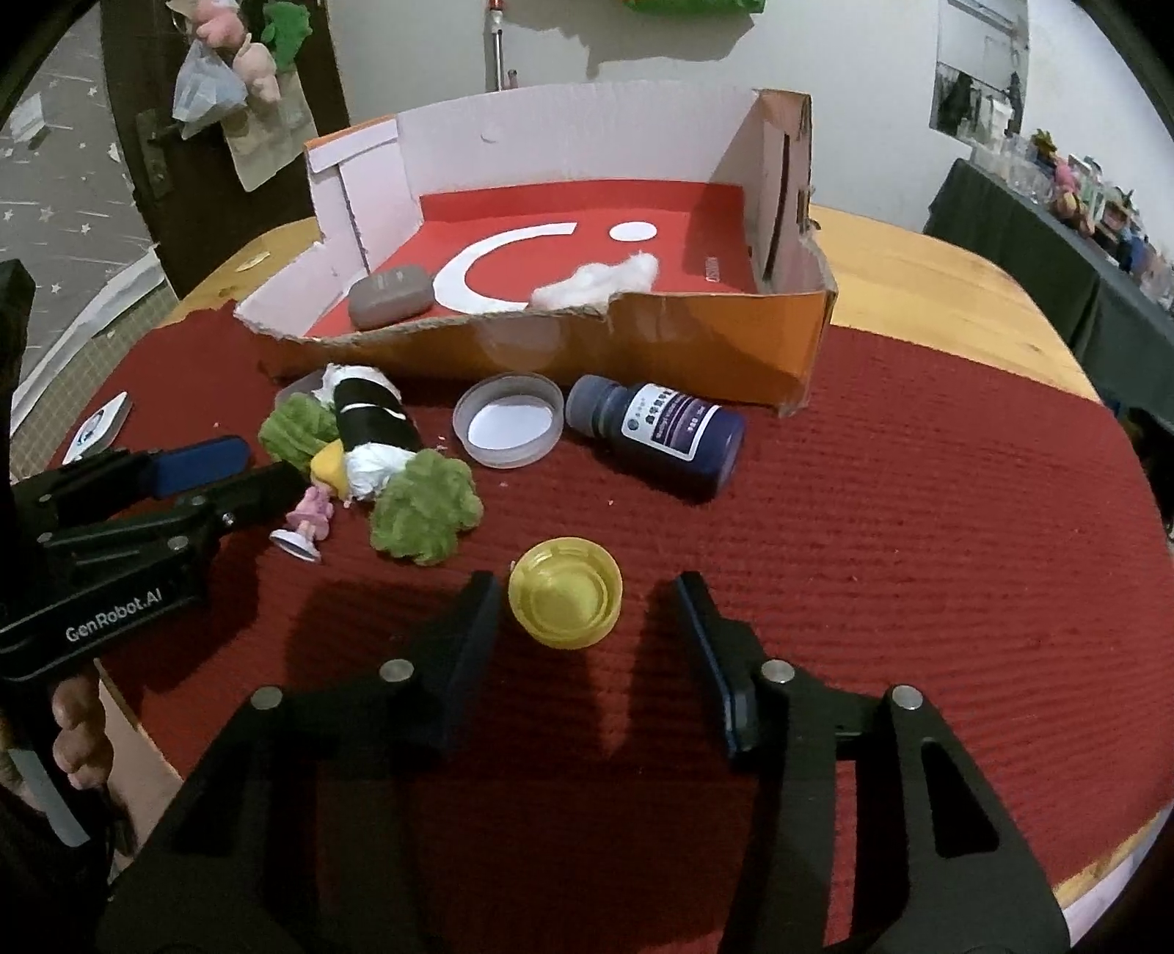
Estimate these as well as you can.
Input: Measure the width of the bottle at pixel (679, 439) from the image. In cm, please. Reply in plain English.
Output: Something like 2.8 cm.
Input: Estimate, in the real 3D scene, the distance from the box at pixel (715, 164) to the bottle at pixel (679, 439). In cm, please. Reply in plain English.
Output: Estimated: 24.4 cm.
Input: Tell me the distance between the camera and the bottle at pixel (679, 439). In cm, please. Reply in plain English.
Output: Around 13.3 cm.
Input: distance camera the box at pixel (715, 164)
In cm, please. Reply in plain English.
Output: Estimated at 25.3 cm.
